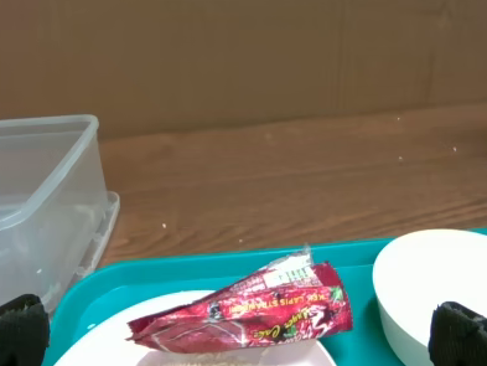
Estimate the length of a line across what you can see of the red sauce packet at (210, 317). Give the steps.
Actual span: about 13.5 cm
Endpoints: (130, 338), (342, 285)
Apparent span = sqrt((342 - 130)^2 + (338 - 285)^2) = 219 px
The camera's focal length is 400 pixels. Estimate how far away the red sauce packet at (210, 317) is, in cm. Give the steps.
Distance from the camera = focal length * actual span / apparent span = 400 * 13.5 / 219 = 24.7 cm
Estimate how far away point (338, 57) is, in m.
0.58
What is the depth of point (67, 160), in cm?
31.4
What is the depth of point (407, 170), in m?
0.47
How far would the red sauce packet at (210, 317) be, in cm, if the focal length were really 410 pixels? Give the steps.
Distance from the camera = focal length * actual span / apparent span = 410 * 13.5 / 219 = 25.3 cm
